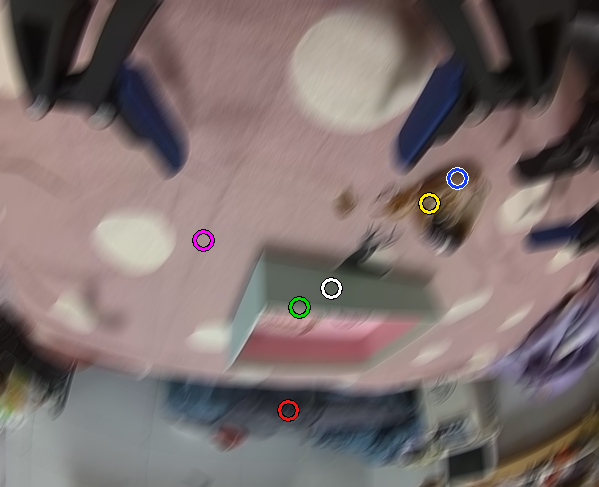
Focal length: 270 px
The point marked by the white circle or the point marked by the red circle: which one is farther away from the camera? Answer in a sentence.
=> The point marked by the red circle sits farther back.
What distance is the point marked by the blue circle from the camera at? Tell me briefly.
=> Looks like 0.154 m.
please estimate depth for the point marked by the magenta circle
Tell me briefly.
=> About 0.189 m from the camera.
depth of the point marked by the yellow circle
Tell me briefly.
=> About 0.166 m from the camera.
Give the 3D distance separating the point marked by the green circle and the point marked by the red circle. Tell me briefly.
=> Close to 0.832 m.
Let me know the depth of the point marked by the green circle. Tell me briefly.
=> About 0.188 m.
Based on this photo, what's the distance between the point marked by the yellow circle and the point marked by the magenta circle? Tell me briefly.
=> Looks like 0.166 m.
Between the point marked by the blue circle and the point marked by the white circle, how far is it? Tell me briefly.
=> Just about 0.131 m.
